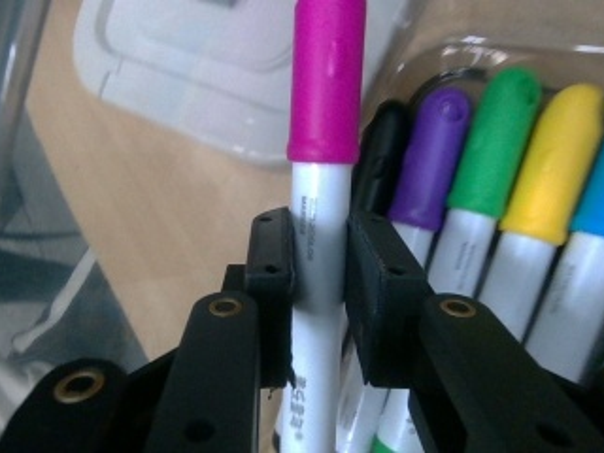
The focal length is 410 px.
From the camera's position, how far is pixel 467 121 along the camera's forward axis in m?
0.136

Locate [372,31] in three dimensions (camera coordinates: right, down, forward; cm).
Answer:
(2.7, -7.5, 16.0)

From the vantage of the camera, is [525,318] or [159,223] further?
[159,223]

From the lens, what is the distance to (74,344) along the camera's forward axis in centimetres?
21.7

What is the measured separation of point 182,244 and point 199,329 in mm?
134

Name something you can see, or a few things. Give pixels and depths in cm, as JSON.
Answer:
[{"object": "smooth white pink-capped marker", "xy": [321, 142], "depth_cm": 9.6}]

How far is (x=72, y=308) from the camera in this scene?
21.8 cm

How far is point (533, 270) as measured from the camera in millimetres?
126

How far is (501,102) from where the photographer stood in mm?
131

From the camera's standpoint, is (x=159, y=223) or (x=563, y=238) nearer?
(x=563, y=238)

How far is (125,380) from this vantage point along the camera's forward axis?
58 millimetres

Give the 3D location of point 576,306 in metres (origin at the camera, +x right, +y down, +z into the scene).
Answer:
(0.079, 0.023, 0.122)

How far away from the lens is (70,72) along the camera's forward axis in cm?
22.7

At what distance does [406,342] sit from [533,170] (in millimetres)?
79

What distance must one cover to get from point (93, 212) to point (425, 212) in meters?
0.171

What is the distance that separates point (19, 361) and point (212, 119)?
195 millimetres

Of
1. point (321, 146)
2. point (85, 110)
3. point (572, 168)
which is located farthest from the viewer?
point (85, 110)

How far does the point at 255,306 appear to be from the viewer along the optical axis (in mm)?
72
